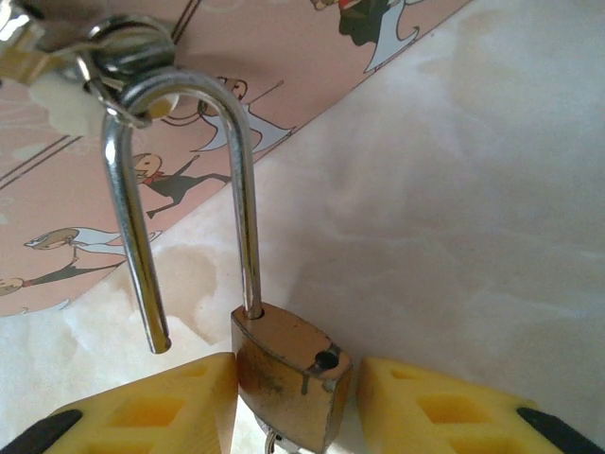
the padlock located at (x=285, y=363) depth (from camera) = 7.5cm.
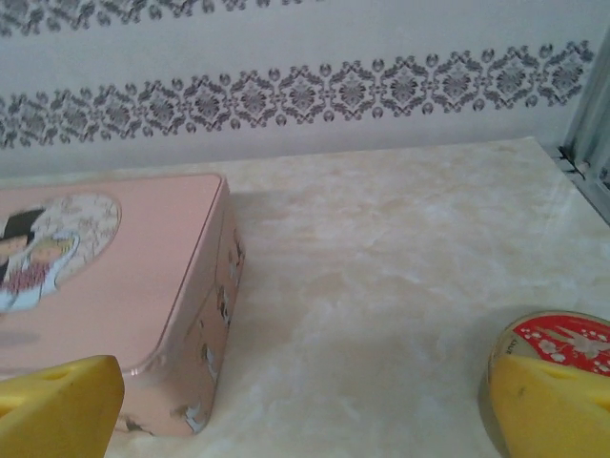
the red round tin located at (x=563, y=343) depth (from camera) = 21.5cm.
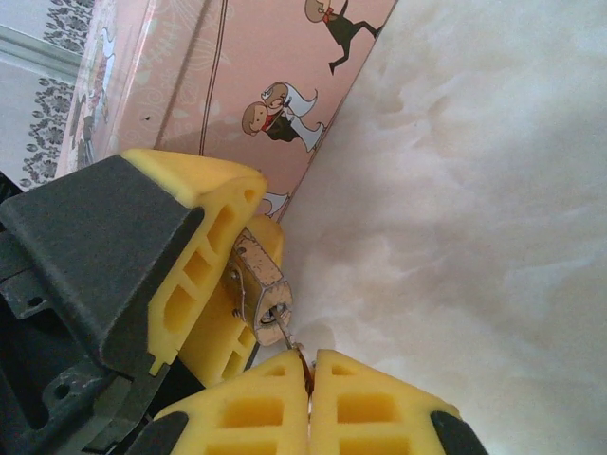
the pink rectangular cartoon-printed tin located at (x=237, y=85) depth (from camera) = 14.0cm.
